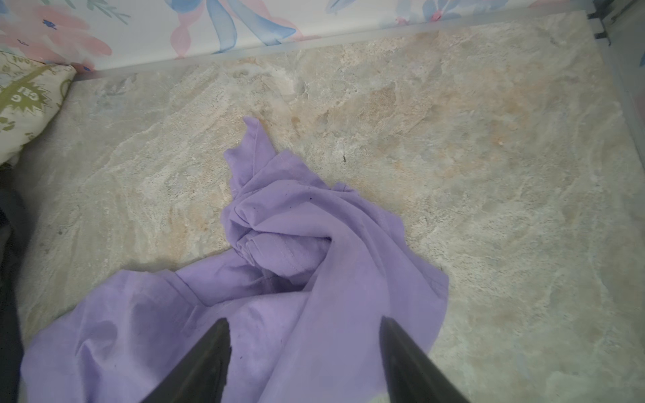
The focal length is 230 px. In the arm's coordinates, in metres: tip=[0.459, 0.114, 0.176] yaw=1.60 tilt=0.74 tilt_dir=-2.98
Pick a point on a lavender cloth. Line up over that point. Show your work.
Lavender cloth: pixel (319, 269)
Where the gripper would land: (315, 303)
Error right in the picture ≈ 0.003 m
Error up in the picture ≈ 0.022 m
Picture right, in the arm's axes = (cos(yaw), sin(yaw)) = (cos(1.60), sin(1.60)) = (-0.029, 1.000)
Picture up, in the arm's axes = (-sin(yaw), cos(yaw)) = (-1.000, -0.029)
Move = error right × picture right + error up × picture up = 0.003 × (-0.029, 1.000) + 0.022 × (-1.000, -0.029) = (-0.022, 0.002) m
Goal = tip + move = (0.459, 0.114) + (-0.022, 0.002) = (0.437, 0.116) m
Distance to move = √((-0.022)² + 0.002²) = 0.022 m
Lined up before the move (within 0.02 m)? 0.022 ≥ 0.02, so no
